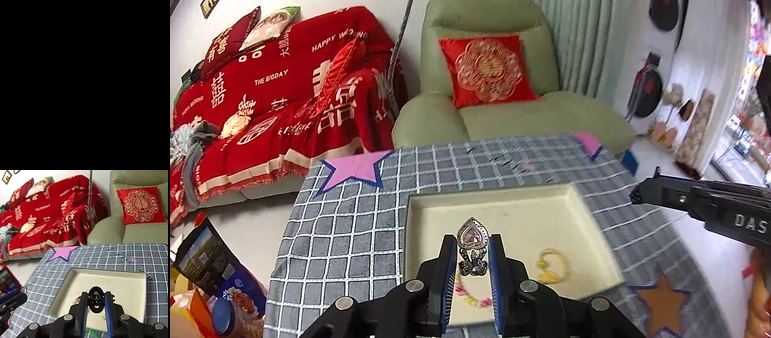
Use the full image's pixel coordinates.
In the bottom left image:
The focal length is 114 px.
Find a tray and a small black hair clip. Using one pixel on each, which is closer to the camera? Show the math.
Tray: at (137, 288), depth ≈ 35.7 cm
Small black hair clip: at (96, 302), depth ≈ 11.3 cm
Compare the depths: 11.3 < 35.7
Closer to the camera: small black hair clip
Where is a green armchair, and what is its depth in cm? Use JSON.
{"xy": [145, 229], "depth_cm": 78.8}
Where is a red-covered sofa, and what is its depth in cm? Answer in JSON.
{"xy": [54, 218], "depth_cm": 146.0}
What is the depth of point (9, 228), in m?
1.480
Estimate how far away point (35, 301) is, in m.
0.412
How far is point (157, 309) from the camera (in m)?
0.289
